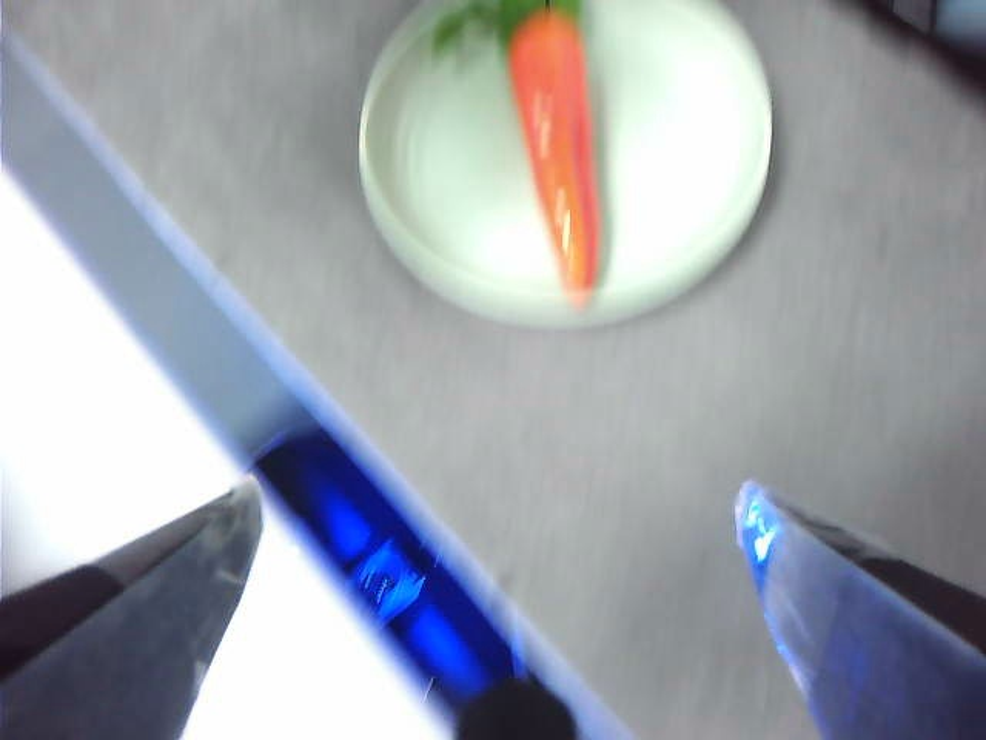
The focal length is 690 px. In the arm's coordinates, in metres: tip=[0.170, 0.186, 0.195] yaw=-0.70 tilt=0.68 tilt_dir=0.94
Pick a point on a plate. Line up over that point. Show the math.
Plate: at (680, 91)
Spot straight below the gripper: (522, 552)
Offset right in the image ≈ 0.081 m
Offset up in the image ≈ 0.233 m
Image right, in the arm's axes = (cos(yaw), sin(yaw)) = (cos(-0.70), sin(-0.70)) = (0.765, -0.644)
Image up, in the arm's axes = (-sin(yaw), cos(yaw)) = (0.644, 0.765)
Move = offset right × image right + offset up × image up = 0.081 × (0.765, -0.644) + 0.233 × (0.644, 0.765) = (0.212, 0.126) m
New position = tip + move = (0.170, 0.186) + (0.212, 0.126) = (0.382, 0.312) m
Distance to move = √(0.212² + 0.126²) = 0.247 m
Lined up already (within 0.02 m)? 0.247 ≥ 0.02, so no
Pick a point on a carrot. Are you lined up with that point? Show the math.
Carrot: at (539, 30)
Spot straight below the gripper: (522, 552)
Offset right in the image ≈ 0.008 m
Offset up in the image ≈ 0.246 m
Image right, in the arm's axes = (cos(yaw), sin(yaw)) = (cos(-0.70), sin(-0.70)) = (0.765, -0.644)
Image up, in the arm's axes = (-sin(yaw), cos(yaw)) = (0.644, 0.765)
Move = offset right × image right + offset up × image up = 0.008 × (0.765, -0.644) + 0.246 × (0.644, 0.765) = (0.165, 0.183) m
New position = tip + move = (0.170, 0.186) + (0.165, 0.183) = (0.335, 0.369) m
Distance to move = √(0.165² + 0.183²) = 0.246 m
Lined up (within 0.02 m)? 0.246 ≥ 0.02, so no
